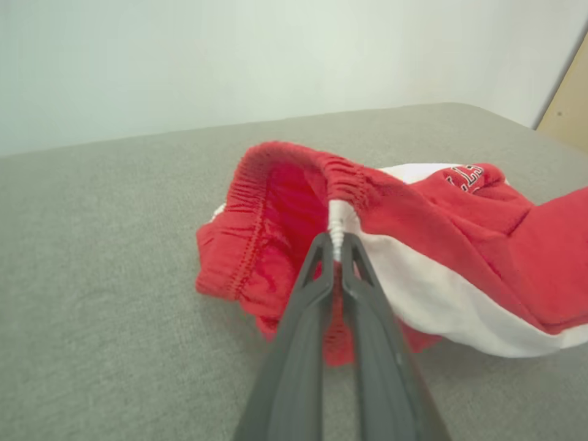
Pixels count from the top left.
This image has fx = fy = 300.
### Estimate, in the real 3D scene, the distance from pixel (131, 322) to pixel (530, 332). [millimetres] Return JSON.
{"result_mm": 206}

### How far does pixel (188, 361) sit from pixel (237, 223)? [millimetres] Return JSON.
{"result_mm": 75}

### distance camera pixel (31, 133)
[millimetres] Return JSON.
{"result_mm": 461}

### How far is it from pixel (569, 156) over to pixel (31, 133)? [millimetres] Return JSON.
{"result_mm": 823}

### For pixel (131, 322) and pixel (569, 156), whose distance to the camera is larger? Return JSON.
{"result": "pixel (569, 156)"}

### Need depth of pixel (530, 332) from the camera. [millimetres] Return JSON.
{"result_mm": 134}

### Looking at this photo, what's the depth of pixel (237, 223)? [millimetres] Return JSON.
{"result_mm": 160}

